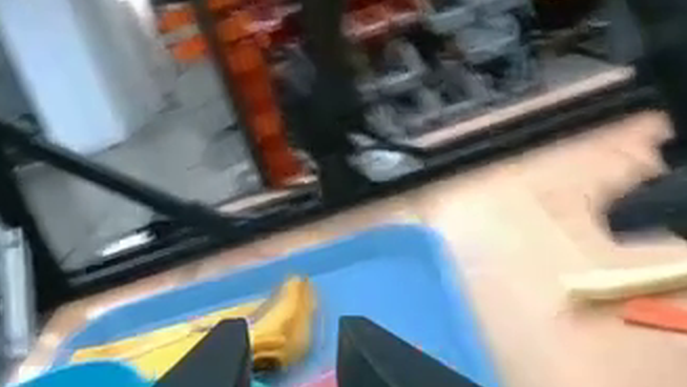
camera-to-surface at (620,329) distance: 41 cm.
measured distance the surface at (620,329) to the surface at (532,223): 17 cm.
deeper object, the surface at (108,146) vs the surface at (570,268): The surface at (108,146).
